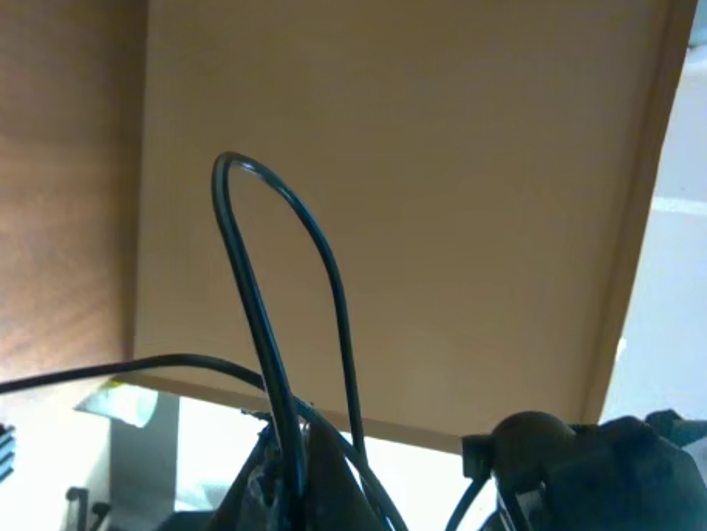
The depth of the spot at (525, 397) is 81.5cm.
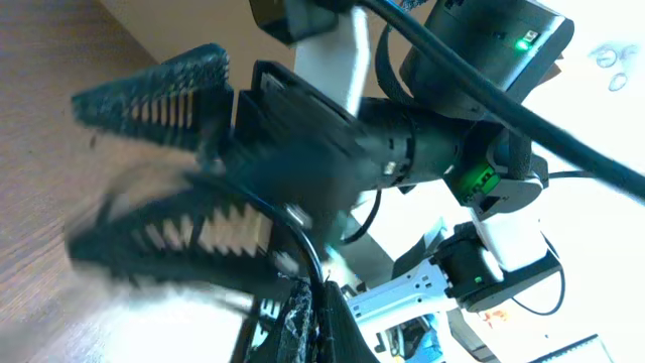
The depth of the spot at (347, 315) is 7.1cm.
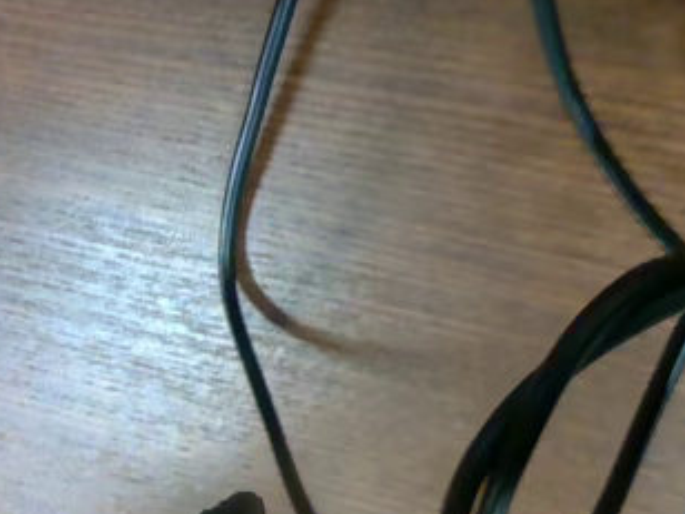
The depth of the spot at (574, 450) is 14.8cm.
